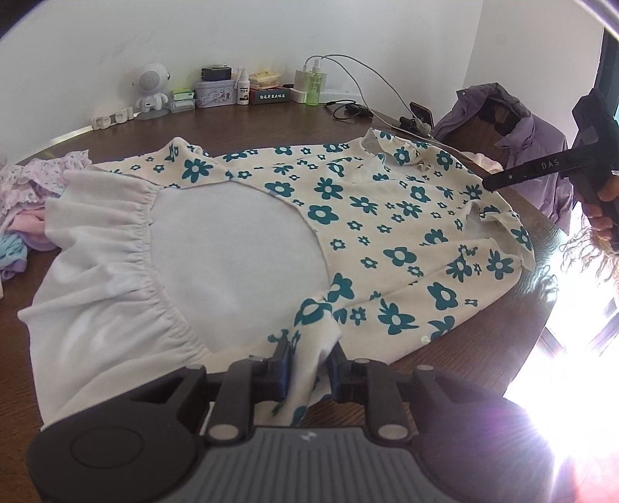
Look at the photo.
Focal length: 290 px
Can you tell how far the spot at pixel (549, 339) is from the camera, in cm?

107 cm

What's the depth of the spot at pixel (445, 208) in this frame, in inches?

13 in

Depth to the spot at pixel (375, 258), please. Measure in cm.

24 cm

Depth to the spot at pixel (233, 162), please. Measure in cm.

33 cm

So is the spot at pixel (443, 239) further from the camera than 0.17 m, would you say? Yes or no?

yes

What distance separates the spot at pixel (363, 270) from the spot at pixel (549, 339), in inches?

59 in

